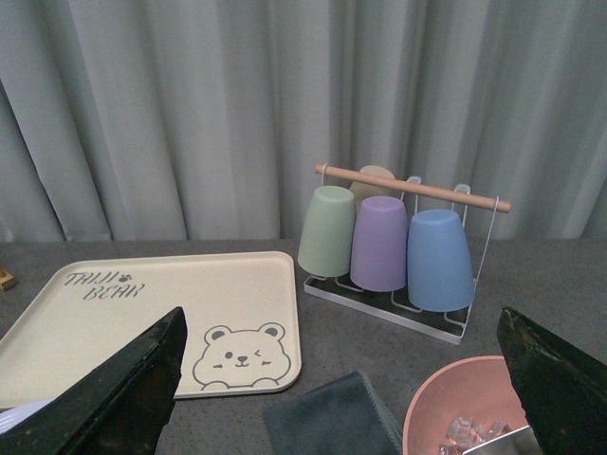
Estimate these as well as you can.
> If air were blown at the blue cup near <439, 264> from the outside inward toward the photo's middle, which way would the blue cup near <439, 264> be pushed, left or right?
left
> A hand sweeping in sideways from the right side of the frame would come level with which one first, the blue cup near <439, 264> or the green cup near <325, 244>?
the blue cup
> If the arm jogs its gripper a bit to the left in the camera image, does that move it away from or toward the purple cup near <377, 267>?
away from
